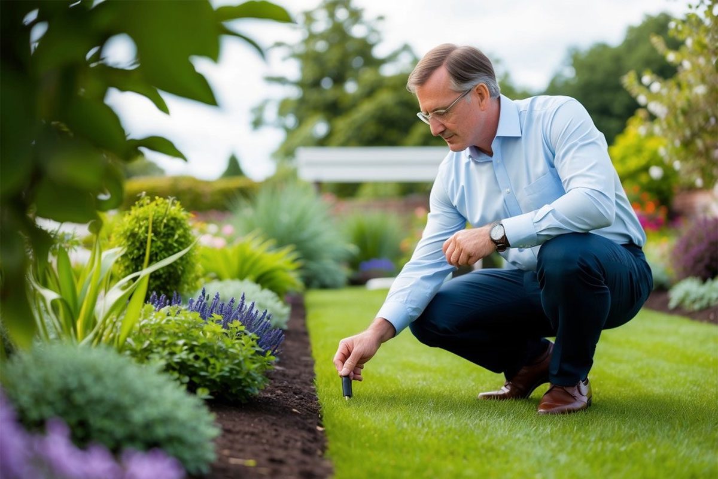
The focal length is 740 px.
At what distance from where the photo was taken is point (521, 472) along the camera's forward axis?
184 centimetres

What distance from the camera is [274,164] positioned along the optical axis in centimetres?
2961

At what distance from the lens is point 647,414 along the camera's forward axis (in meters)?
2.66

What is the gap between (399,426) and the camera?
228 centimetres

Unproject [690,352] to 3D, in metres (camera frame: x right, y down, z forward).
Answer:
(1.95, 0.66, 4.34)

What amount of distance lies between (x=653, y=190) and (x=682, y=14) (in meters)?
8.69

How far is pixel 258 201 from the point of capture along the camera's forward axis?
914 cm

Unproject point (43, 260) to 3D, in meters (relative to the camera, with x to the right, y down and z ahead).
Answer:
(-0.80, 0.05, 1.89)

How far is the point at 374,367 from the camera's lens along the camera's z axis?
386cm

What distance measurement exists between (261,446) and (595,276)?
136 centimetres

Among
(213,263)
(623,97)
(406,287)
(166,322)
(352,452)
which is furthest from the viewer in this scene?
(623,97)

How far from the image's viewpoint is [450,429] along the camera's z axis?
227 cm

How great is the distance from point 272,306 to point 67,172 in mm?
2766

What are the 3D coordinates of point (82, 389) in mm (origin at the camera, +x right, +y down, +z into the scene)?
(-588, 319, 1571)

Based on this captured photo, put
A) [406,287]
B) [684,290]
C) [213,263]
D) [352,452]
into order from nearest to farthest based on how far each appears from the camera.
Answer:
[352,452]
[406,287]
[213,263]
[684,290]

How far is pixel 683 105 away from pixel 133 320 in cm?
567

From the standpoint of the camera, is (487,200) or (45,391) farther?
(487,200)

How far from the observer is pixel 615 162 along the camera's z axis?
13969mm

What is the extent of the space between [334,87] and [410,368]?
24.9 meters

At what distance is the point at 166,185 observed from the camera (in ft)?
49.3

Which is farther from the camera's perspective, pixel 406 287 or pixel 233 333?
pixel 406 287

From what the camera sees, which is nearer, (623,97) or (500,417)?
(500,417)

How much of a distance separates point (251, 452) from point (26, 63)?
42.0 inches
